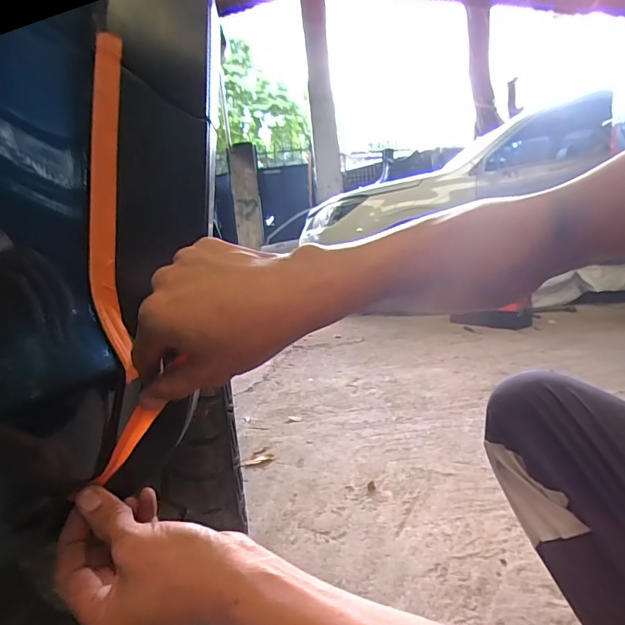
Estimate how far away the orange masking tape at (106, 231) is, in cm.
32.7
